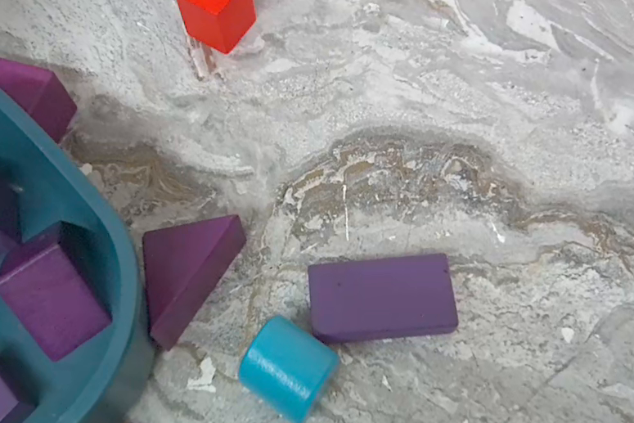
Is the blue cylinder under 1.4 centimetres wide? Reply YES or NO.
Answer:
NO
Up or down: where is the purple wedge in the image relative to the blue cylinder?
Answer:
up
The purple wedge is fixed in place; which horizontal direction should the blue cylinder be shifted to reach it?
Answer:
left
